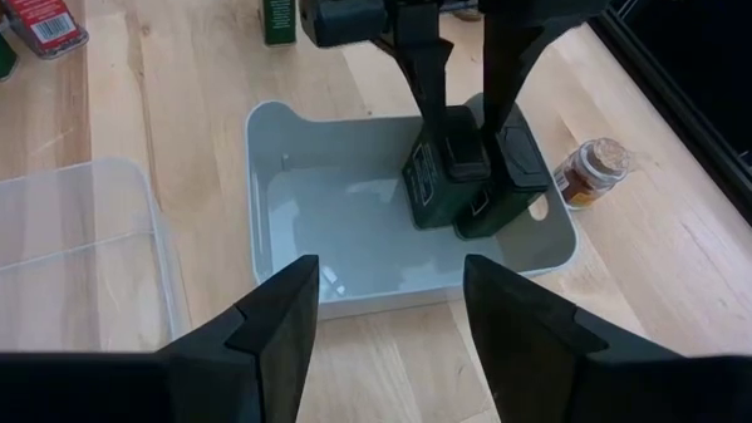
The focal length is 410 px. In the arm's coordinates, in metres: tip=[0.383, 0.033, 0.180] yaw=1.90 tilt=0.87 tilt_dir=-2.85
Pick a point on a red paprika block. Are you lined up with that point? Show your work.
Red paprika block: pixel (44, 25)
Going straight down, the gripper lands at: (355, 362)
Gap right in the image ≈ -0.269 m
Gap up in the image ≈ 0.256 m
Image right, in the arm's axes = (cos(yaw), sin(yaw)) = (cos(1.90), sin(1.90)) = (-0.323, 0.946)
Image up, in the arm's axes = (-sin(yaw), cos(yaw)) = (-0.946, -0.323)
Move = gap right × image right + gap up × image up = -0.269 × (-0.323, 0.946) + 0.256 × (-0.946, -0.323) = (-0.155, -0.337) m
Target = tip + move = (0.383, 0.033) + (-0.155, -0.337) = (0.228, -0.304) m
Distance to move = √((-0.155)² + (-0.337)²) = 0.371 m
Lined up (within 0.02 m)? 0.371 ≥ 0.02, so no
